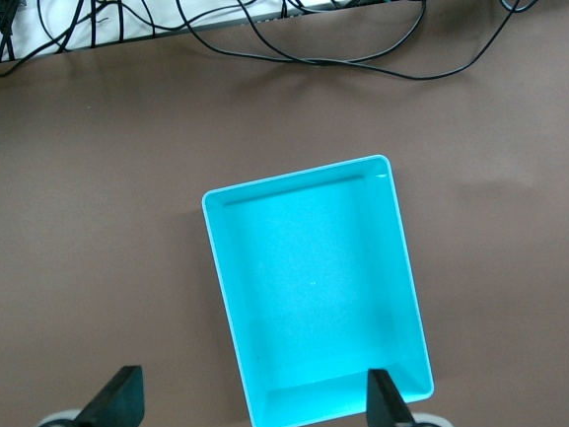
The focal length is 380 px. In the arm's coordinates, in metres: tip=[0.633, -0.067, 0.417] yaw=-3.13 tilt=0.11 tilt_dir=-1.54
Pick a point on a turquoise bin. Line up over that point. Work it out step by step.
Turquoise bin: pixel (311, 253)
Where the gripper would land: (274, 275)
Error right in the image: about 0.056 m
Error up in the image: about 0.032 m
Image right, in the arm's axes = (cos(yaw), sin(yaw)) = (cos(-3.13), sin(-3.13)) = (-1.000, -0.012)
Image up, in the arm's axes = (-sin(yaw), cos(yaw)) = (0.012, -1.000)
Move = error right * image right + error up * image up = 0.056 * (-1.000, -0.012) + 0.032 * (0.012, -1.000) = (-0.056, -0.033) m
New position = tip + move = (0.633, -0.067) + (-0.056, -0.033) = (0.577, -0.100) m
Distance to move = sqrt((-0.056)^2 + (-0.033)^2) = 0.065 m
Lined up already (within 0.02 m)? 0.065 >= 0.02, so no
